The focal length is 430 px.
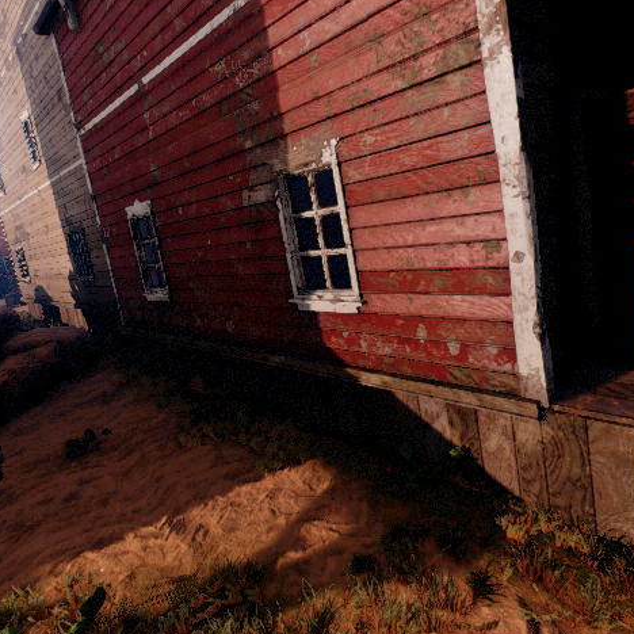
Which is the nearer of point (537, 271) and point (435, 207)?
point (537, 271)

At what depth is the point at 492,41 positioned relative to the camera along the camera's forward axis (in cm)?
289

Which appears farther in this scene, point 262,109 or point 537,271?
point 262,109

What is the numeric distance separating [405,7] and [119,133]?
545cm

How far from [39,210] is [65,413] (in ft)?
32.7

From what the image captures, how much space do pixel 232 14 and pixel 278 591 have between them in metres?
5.43

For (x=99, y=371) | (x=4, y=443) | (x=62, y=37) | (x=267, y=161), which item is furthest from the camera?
(x=99, y=371)

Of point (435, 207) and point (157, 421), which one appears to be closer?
point (435, 207)

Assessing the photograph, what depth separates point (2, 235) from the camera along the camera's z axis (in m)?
35.6

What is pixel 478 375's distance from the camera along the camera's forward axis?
383 centimetres

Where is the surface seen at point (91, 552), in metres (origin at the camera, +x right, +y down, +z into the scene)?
(-2.13, 2.19, 4.15)

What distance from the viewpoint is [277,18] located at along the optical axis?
3.97 meters

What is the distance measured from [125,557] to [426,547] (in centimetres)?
262

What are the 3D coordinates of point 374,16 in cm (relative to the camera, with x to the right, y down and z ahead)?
(47, -247, 338)

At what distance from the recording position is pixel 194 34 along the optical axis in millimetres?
4829

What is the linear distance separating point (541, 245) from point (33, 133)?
48.6 feet

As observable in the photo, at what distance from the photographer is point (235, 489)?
187 inches

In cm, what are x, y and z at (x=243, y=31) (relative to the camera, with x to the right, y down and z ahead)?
(-80, -308, 433)

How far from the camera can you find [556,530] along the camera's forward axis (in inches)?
140

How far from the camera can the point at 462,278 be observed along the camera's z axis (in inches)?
143

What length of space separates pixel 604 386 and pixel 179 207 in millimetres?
5434

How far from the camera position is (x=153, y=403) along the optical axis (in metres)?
7.35

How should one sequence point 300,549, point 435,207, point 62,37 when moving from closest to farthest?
point 435,207 → point 300,549 → point 62,37
